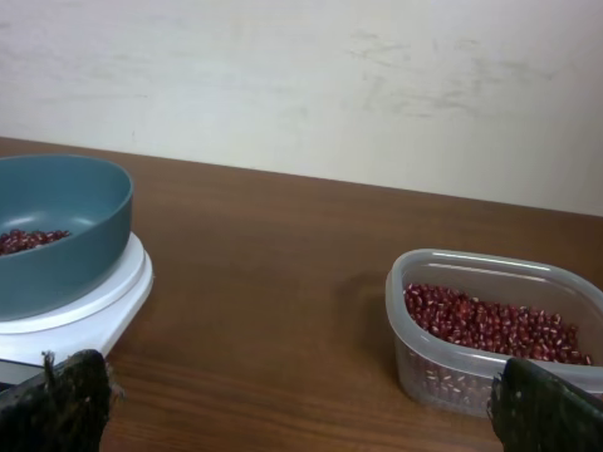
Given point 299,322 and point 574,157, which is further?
point 574,157

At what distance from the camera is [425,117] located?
0.563 meters

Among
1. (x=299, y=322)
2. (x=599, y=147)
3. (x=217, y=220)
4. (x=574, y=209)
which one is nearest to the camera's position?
(x=299, y=322)

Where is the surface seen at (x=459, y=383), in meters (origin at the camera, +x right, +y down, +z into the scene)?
(0.100, 0.100, 0.257)

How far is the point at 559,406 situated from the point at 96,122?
2.306 feet

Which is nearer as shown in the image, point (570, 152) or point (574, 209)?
point (570, 152)

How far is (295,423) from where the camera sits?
271mm

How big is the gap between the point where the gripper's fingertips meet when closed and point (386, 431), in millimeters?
212

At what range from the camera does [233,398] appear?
284mm

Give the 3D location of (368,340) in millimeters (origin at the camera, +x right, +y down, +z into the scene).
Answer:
(56, 97, 342)

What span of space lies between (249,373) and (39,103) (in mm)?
582

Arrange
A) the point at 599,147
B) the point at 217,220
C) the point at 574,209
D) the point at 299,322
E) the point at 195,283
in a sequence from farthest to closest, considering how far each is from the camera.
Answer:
the point at 574,209
the point at 599,147
the point at 217,220
the point at 195,283
the point at 299,322

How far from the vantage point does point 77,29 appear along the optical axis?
1.889ft

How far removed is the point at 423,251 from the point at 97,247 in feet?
0.791

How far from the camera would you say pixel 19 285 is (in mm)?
256

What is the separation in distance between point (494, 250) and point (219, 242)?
0.324m

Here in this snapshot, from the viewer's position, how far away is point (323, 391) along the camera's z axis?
0.971 feet

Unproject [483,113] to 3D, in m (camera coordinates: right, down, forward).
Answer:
(0.247, -0.153, 0.550)

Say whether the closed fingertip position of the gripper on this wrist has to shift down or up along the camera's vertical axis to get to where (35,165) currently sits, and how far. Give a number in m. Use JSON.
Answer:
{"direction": "up", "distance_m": 0.089}

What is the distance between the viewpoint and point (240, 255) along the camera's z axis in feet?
1.430

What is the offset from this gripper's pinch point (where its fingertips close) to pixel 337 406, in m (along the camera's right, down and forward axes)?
(0.024, 0.092, 0.190)

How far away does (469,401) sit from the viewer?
26.9 centimetres

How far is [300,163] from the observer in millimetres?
623

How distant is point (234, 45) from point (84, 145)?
302mm

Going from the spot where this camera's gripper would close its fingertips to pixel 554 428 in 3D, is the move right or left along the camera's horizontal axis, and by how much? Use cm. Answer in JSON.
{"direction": "right", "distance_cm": 4.6}

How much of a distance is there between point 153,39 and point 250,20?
0.142m

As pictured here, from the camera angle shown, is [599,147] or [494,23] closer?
[494,23]
